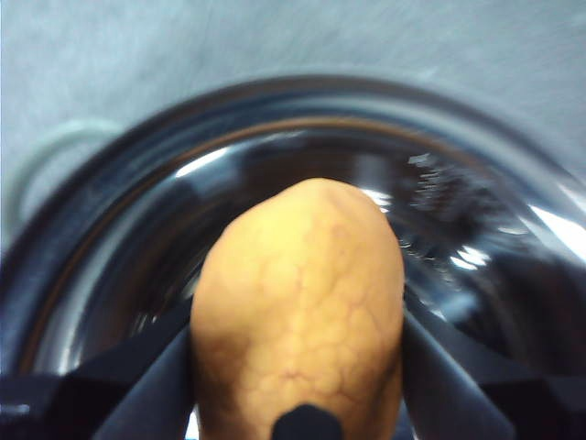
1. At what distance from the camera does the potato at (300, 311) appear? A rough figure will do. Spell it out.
nine centimetres
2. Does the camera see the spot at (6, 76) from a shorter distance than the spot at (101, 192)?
no
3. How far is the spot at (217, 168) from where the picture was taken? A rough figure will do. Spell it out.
nineteen centimetres
